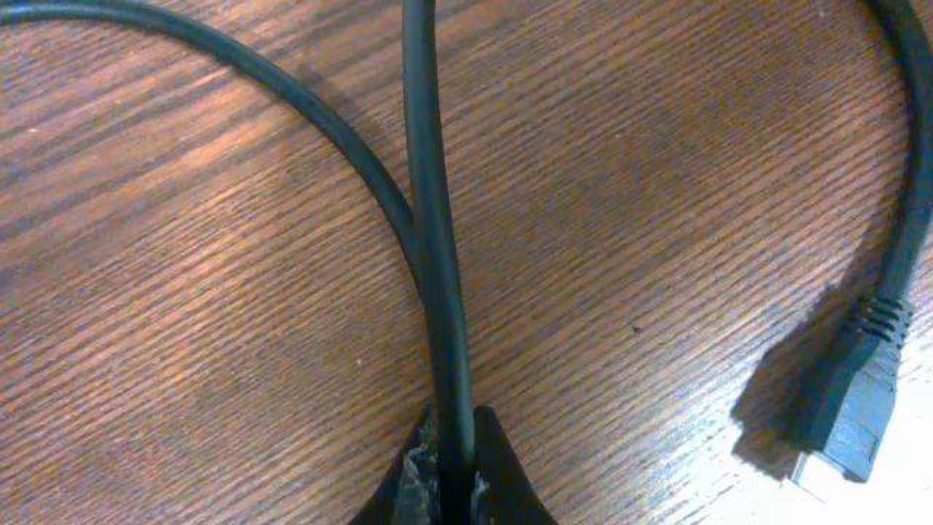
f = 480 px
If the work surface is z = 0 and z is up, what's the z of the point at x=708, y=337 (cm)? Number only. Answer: 0.0
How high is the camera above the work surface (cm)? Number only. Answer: 10.5
